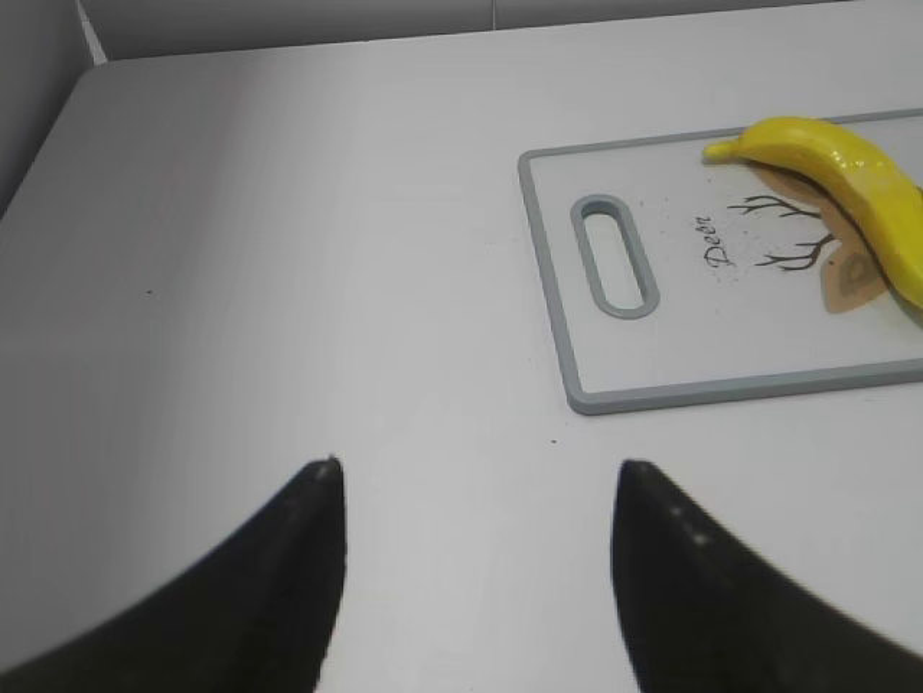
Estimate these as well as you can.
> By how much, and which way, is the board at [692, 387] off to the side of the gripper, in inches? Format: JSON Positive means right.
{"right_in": 5}
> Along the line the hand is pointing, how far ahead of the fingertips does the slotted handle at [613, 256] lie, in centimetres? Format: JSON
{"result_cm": 34}
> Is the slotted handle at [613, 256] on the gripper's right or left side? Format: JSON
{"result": "right"}
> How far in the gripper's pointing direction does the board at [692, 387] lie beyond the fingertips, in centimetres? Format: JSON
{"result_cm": 25}
